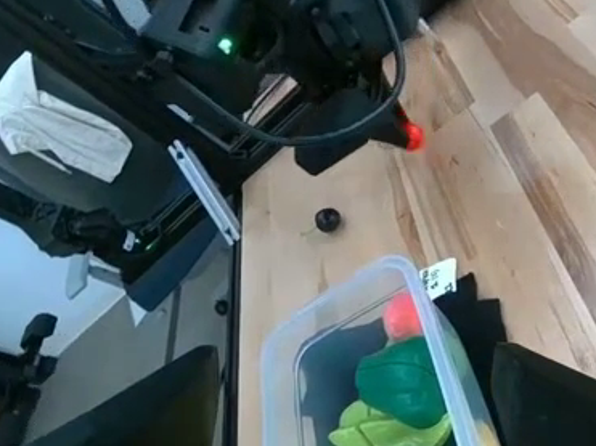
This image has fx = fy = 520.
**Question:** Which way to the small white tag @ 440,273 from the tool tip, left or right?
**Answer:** Right.

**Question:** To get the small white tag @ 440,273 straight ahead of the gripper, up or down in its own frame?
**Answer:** Down.

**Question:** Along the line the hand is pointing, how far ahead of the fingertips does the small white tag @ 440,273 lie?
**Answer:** 265 mm.

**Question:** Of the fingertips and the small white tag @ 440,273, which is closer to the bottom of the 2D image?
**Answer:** The fingertips.

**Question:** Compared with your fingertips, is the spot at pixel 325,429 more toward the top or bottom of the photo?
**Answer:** Bottom.

